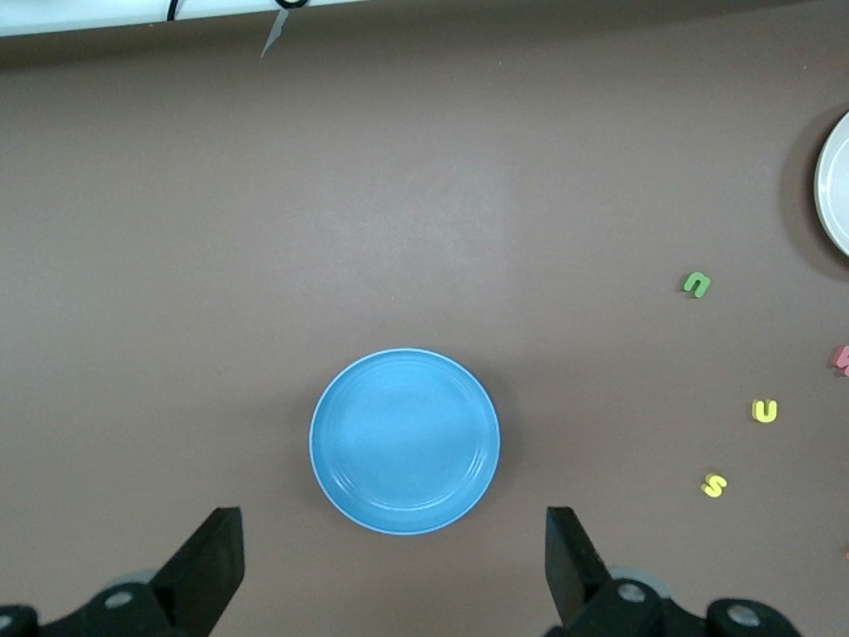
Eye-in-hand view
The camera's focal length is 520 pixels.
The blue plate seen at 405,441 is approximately 0.197 m in width.
